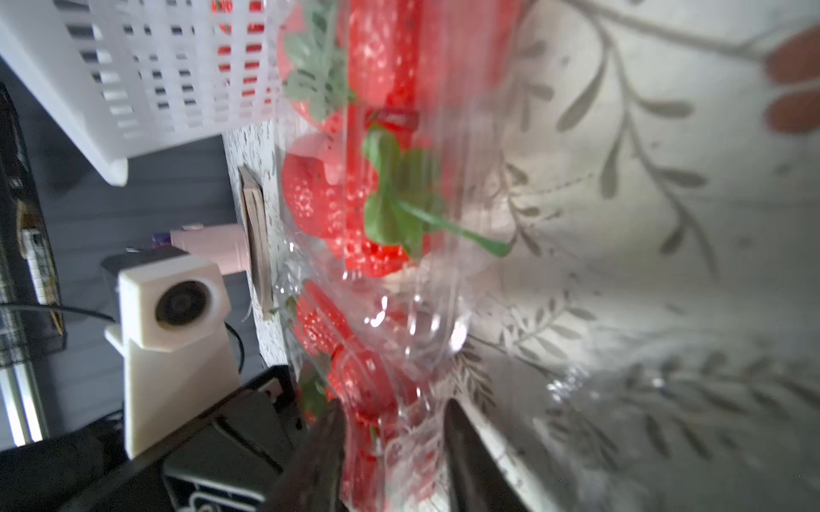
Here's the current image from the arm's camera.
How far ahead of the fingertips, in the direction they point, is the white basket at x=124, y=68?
Roughly 4 inches.
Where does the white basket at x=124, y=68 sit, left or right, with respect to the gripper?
I'm going with left.
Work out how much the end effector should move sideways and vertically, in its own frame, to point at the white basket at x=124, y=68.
The gripper should go 5 inches to the left and 4 inches up.
